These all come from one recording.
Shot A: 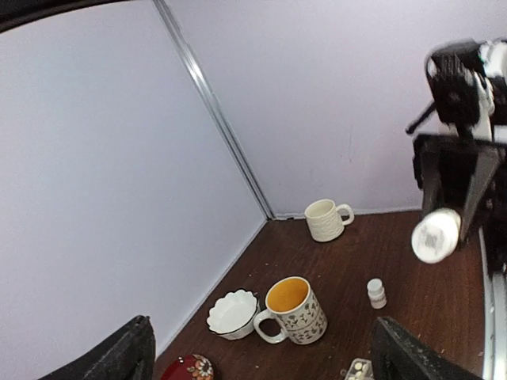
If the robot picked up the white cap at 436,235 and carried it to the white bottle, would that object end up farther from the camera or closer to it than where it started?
Farther.
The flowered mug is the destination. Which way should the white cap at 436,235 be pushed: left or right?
Left.
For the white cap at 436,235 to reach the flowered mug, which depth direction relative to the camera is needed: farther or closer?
Farther.
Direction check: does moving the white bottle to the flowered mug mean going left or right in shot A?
Left.
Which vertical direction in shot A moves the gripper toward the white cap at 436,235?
Up.
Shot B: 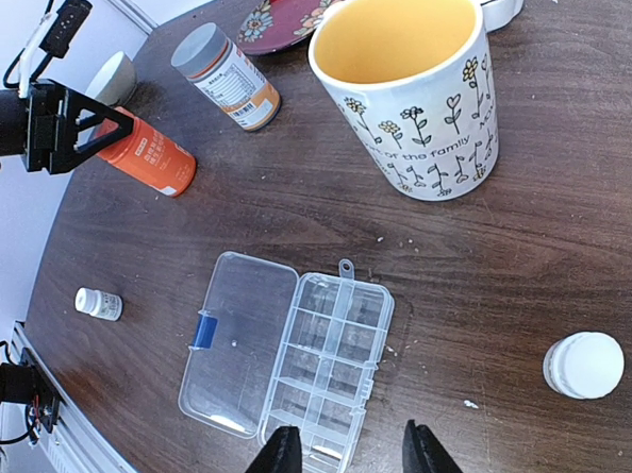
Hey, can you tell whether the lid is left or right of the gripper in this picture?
Left.
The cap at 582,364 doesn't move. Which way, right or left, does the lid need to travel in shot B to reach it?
Right.
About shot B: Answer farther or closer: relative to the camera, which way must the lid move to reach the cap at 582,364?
Closer.
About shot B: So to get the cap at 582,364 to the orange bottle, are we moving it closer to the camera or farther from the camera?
Farther.
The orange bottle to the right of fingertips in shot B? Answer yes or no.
No.
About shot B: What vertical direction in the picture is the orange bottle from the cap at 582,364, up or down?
Up.
